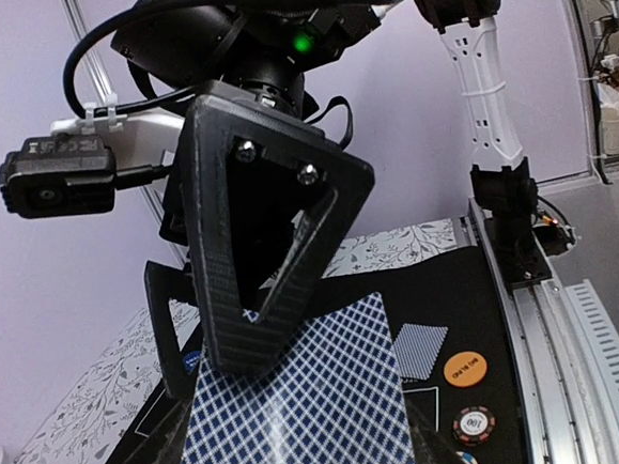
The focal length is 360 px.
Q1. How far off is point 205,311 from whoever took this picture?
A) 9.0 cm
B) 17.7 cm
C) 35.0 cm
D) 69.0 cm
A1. A) 9.0 cm

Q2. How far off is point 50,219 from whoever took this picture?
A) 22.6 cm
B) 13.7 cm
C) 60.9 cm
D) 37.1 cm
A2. C) 60.9 cm

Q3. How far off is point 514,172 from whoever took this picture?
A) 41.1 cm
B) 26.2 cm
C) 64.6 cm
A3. A) 41.1 cm

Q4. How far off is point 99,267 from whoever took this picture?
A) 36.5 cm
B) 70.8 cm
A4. B) 70.8 cm

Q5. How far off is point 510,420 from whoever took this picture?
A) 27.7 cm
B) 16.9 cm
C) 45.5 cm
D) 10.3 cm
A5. A) 27.7 cm

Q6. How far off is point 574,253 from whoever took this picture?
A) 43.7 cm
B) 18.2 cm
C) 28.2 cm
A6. A) 43.7 cm

